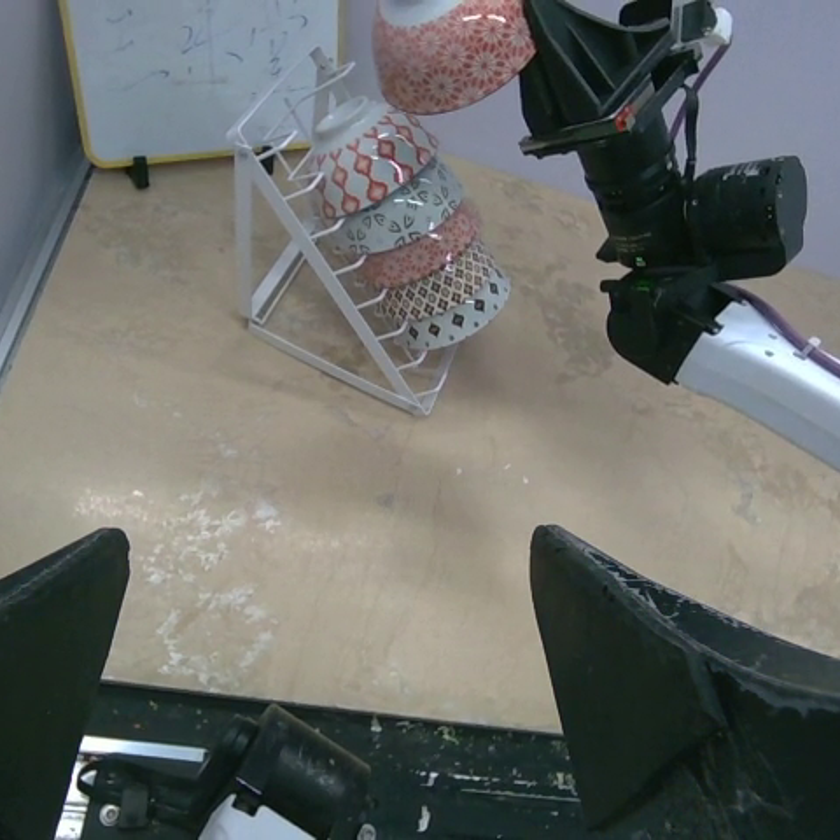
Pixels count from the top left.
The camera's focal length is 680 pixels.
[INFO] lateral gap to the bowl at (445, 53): Right: 2 in.
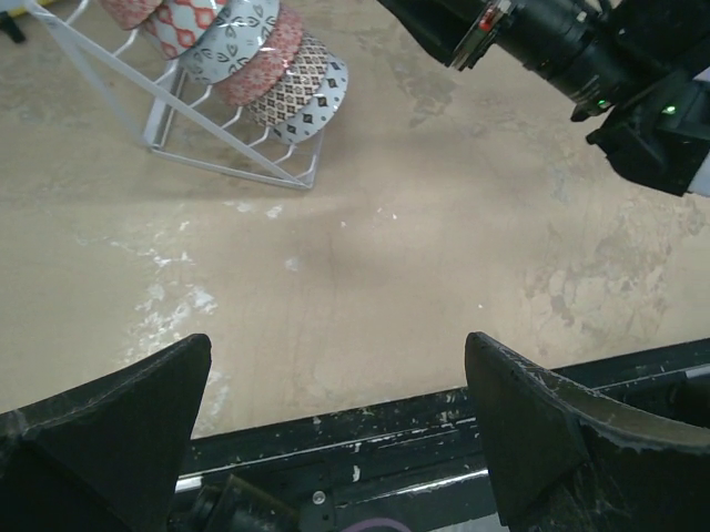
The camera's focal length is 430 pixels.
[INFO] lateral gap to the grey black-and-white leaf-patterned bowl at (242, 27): Left: 4 in.
